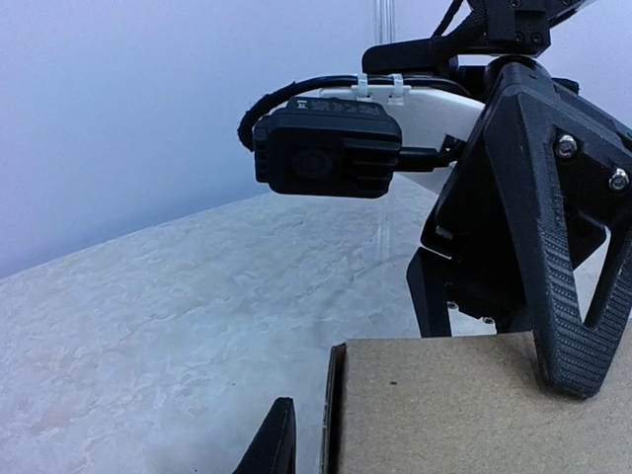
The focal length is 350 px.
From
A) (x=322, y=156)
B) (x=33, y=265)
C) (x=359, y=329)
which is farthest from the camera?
(x=33, y=265)

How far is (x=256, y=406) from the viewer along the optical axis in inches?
7.09

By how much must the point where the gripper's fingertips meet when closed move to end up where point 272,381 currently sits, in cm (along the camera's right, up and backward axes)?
(-2.8, -3.6, -10.3)

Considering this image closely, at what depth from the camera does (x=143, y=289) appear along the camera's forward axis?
0.292 m

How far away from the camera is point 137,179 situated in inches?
16.44

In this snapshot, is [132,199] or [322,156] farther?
[132,199]

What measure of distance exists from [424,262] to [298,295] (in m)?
0.150

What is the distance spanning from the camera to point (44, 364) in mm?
195

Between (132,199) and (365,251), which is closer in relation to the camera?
(365,251)

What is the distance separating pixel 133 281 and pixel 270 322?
0.153 meters

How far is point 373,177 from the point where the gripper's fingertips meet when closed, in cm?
8.5

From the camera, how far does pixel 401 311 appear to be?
255 mm

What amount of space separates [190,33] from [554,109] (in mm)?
461

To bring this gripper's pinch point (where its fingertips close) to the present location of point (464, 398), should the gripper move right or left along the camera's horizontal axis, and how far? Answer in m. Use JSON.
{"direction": "right", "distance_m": 0.030}

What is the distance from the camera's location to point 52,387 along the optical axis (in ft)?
0.580

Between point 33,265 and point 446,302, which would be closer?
point 446,302

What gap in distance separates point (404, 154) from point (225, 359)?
16.9cm

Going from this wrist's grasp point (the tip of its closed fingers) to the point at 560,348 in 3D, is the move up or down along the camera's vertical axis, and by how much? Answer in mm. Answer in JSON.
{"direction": "up", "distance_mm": 27}

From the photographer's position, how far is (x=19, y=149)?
0.299 m

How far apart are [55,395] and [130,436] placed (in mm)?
74

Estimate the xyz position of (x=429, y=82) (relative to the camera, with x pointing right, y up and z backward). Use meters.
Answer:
(0.048, 0.066, -0.133)

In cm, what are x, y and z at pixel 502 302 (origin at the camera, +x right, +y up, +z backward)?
(8.4, -3.0, -14.2)

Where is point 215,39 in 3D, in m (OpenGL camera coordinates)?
(-0.142, 0.276, -0.420)

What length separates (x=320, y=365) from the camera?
20.9 centimetres

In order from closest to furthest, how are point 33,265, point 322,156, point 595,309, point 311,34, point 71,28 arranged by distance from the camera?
point 595,309
point 322,156
point 71,28
point 33,265
point 311,34

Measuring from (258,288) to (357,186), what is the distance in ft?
0.601

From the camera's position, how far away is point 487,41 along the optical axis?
147 mm
